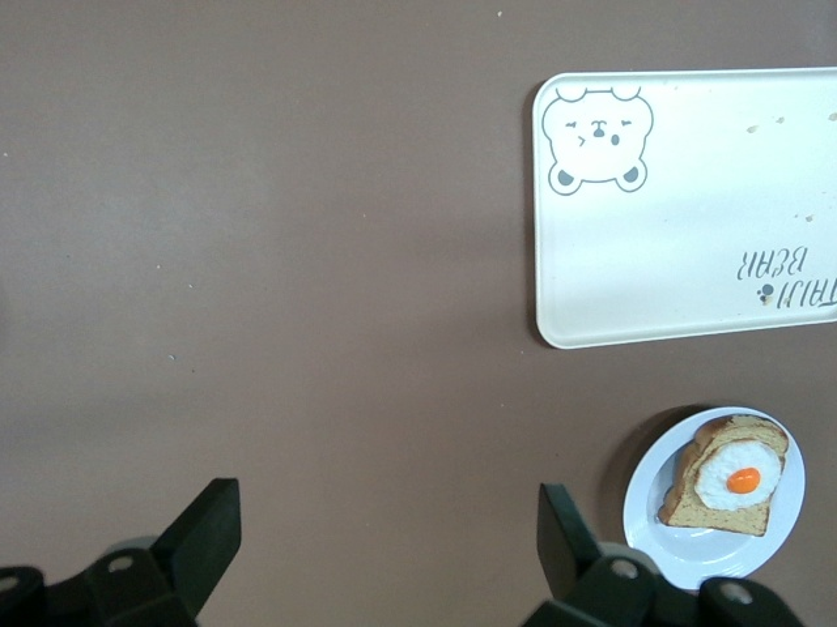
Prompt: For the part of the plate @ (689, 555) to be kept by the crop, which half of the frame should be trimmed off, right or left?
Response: left

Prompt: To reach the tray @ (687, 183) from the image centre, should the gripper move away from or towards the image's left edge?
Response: away from

